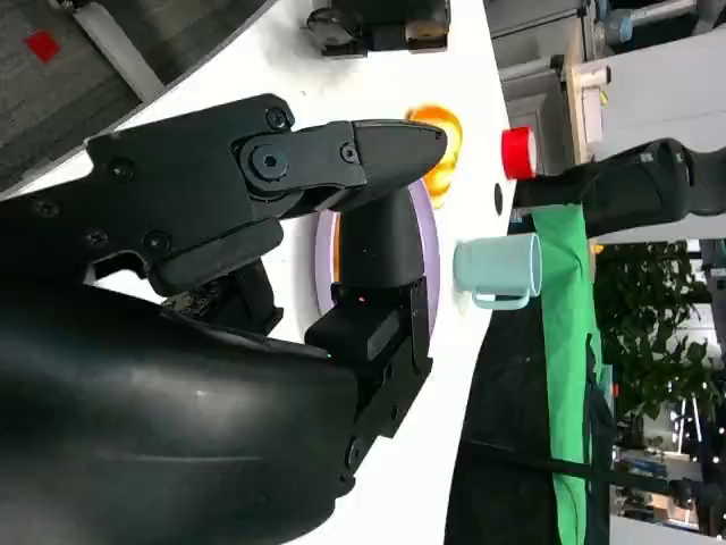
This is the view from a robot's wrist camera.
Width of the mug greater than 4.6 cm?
yes

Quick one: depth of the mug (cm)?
53.0 cm

